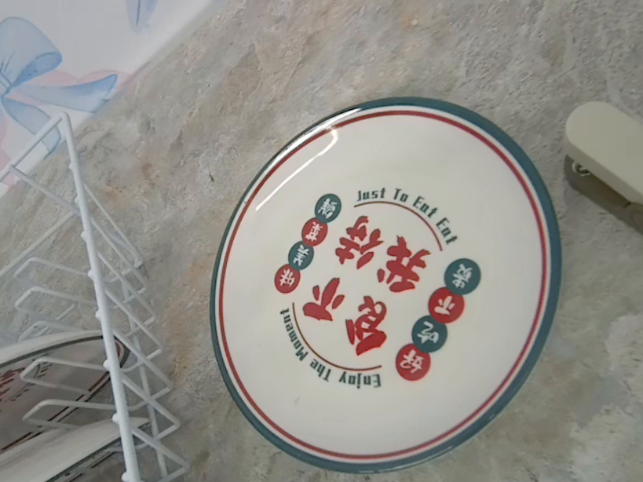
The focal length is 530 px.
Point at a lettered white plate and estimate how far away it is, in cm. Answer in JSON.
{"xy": [388, 252], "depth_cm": 30.3}
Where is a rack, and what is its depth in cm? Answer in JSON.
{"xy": [69, 282], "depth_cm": 47.2}
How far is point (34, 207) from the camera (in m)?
0.544
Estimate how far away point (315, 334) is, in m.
0.313
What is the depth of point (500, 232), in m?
0.265
